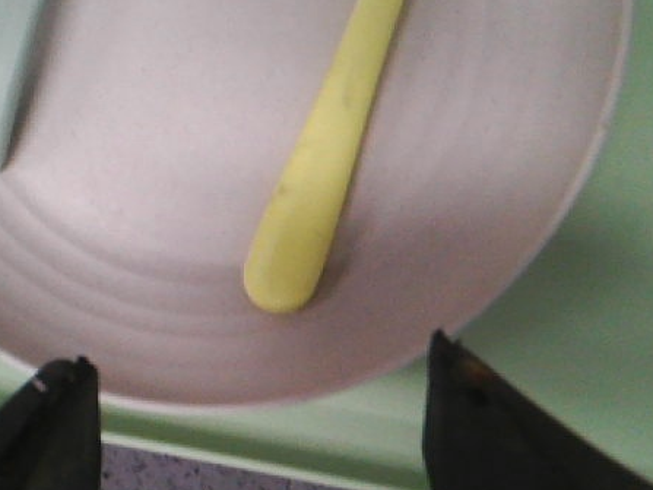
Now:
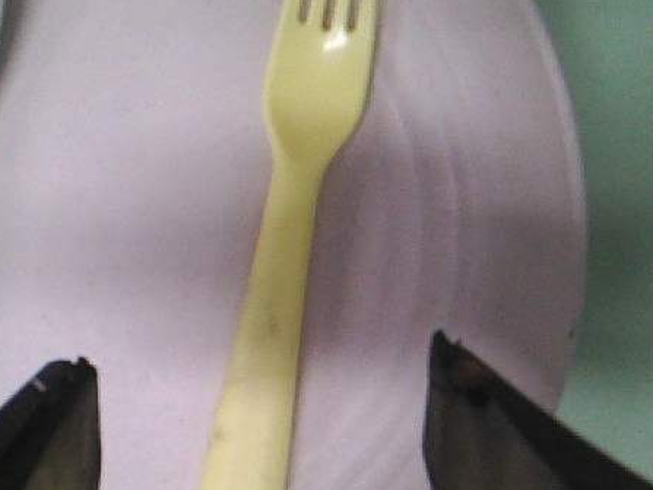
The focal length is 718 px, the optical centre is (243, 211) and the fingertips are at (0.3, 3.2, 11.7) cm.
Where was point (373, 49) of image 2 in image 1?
out of view
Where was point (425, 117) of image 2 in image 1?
out of view
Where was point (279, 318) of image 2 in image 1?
[352, 98]
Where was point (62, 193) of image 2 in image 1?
out of view
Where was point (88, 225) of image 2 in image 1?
out of view
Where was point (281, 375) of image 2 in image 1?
[345, 146]
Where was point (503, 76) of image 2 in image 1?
out of view
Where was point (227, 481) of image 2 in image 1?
[281, 232]
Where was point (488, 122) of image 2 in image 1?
out of view
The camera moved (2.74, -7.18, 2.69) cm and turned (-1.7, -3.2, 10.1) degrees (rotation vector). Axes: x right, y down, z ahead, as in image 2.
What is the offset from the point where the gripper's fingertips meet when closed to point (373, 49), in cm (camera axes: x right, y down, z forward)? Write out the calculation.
Same point in image 1: out of view, so can't triangulate
Estimated depth ≈ 17.5 cm
Right of the camera = (x − centre x) × depth / focal length = (373 − 243) × 17.5 / 718 = 3.2 cm
Down from the camera = (y − centre y) × depth / focal length = (49 − 211) × 17.5 / 718 = -3.9 cm
From the fingertips = (right, down, depth) − fingertips = (3.2, -3.9, 17.5) − (0.3, 3.2, 11.7) = (2.9, -7.1, 5.8) cm
Between the fingers? no
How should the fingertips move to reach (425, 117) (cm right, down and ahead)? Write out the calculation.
Same point in image 1: out of view, so can't triangulate
Estimated depth ≈ 17.9 cm
Right of the camera = (x − centre x) × depth / focal length = (425 − 243) × 17.9 / 718 = 4.5 cm
Down from the camera = (y − centre y) × depth / focal length = (117 − 211) × 17.9 / 718 = -2.3 cm
From the fingertips = (right, down, depth) − fingertips = (4.5, -2.3, 17.9) − (0.3, 3.2, 11.7) = (4.2, -5.5, 6.2) cm
Between the fingers? no
